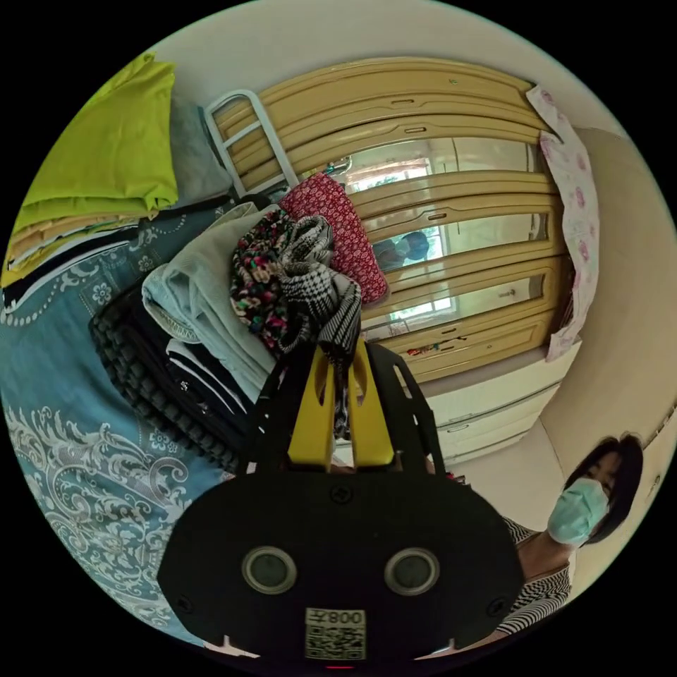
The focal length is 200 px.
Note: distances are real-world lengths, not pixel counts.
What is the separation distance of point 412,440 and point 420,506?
0.025 m

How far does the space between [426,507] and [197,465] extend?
0.574 m

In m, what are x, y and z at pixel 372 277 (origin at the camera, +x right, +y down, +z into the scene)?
(0.148, -0.316, 0.896)

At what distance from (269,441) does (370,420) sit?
0.129 feet

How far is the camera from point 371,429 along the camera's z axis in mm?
71

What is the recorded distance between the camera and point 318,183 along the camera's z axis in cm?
64.2

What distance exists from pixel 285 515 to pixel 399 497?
3.2 cm

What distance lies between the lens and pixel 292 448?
64 millimetres

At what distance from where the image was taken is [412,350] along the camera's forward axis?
165.4 cm

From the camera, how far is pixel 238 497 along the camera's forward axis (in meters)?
0.044

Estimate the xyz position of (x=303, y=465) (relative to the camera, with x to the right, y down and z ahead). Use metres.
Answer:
(-0.013, 0.042, 0.061)

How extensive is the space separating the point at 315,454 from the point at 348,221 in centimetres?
88.5

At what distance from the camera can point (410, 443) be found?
64 mm

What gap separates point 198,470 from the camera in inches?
14.43

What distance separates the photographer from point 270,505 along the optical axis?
0.141ft

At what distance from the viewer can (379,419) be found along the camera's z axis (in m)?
0.074

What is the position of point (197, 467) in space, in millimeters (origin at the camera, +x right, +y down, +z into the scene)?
(-367, 312, 368)

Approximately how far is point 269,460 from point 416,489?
0.049 meters
